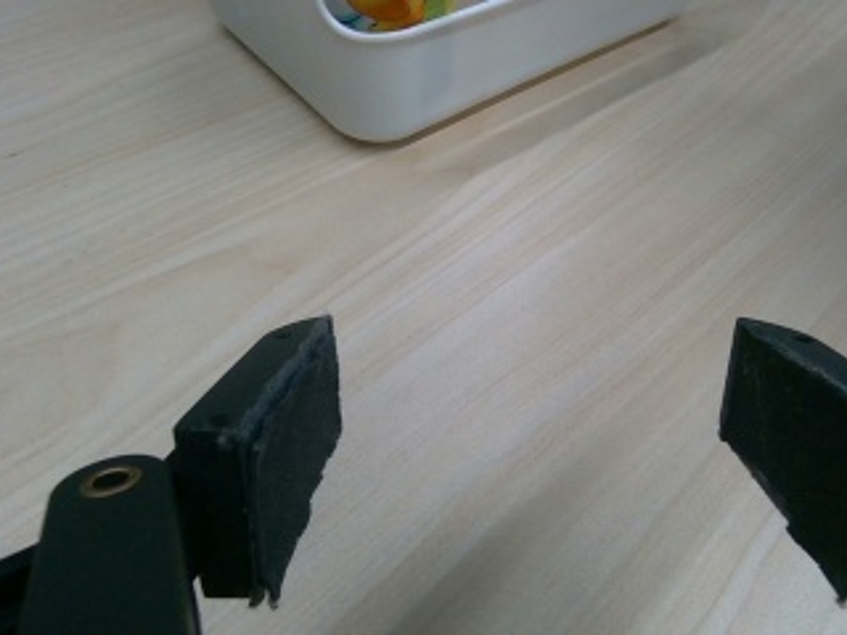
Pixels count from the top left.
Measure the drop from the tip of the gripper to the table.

about 2 inches

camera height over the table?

about 6 inches

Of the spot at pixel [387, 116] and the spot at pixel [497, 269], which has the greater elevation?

the spot at pixel [387, 116]

